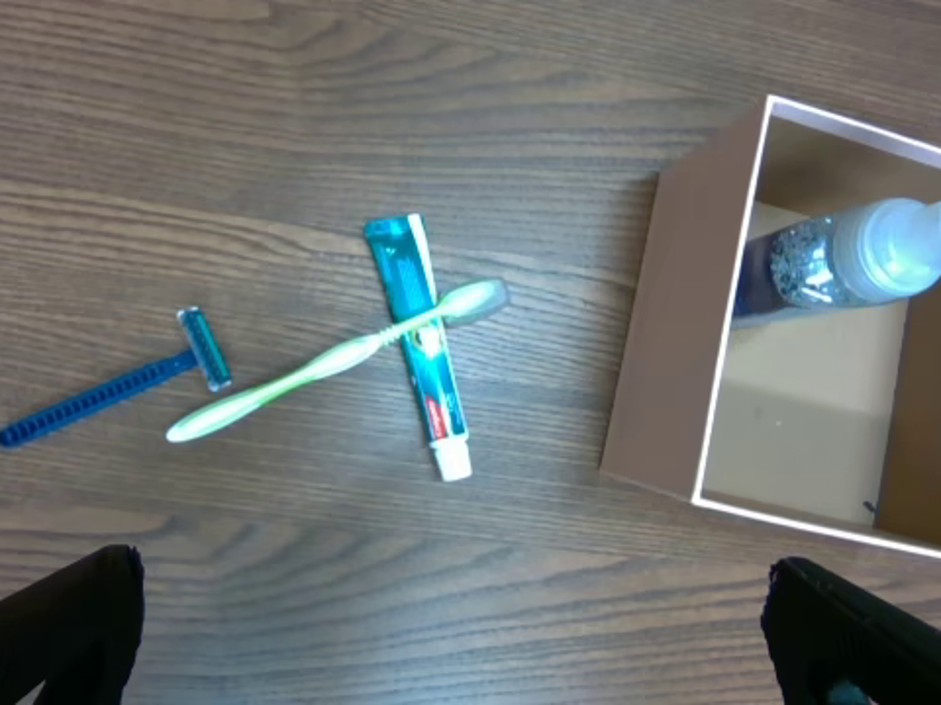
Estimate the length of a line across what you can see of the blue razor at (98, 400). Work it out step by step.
Real size ≈ 11.3 cm
Edges: (5, 448), (216, 342)
Size in pixels = √((216 - 5)² + (448 - 342)²) = 236 px
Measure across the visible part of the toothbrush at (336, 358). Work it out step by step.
Real size ≈ 18.9 cm
Edges: (168, 431), (505, 287)
Size in pixels = √((505 - 168)² + (431 - 287)²) = 366 px
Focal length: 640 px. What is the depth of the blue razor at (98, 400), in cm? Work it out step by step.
Depth = focal length · real size / size in pixels = 640 · 11.3 / 236 = 30.6 cm
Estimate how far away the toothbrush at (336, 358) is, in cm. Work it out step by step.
Depth = focal length · real size / size in pixels = 640 · 18.9 / 366 = 33.0 cm
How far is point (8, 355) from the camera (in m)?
0.319
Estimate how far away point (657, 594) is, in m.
0.367
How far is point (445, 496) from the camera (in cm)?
35.1
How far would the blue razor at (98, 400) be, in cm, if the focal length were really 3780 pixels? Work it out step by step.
Depth = focal length · real size / size in pixels = 3780 · 11.3 / 236 = 181.0 cm
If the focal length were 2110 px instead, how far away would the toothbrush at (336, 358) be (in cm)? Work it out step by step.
Depth = focal length · real size / size in pixels = 2110 · 18.9 / 366 = 109.0 cm
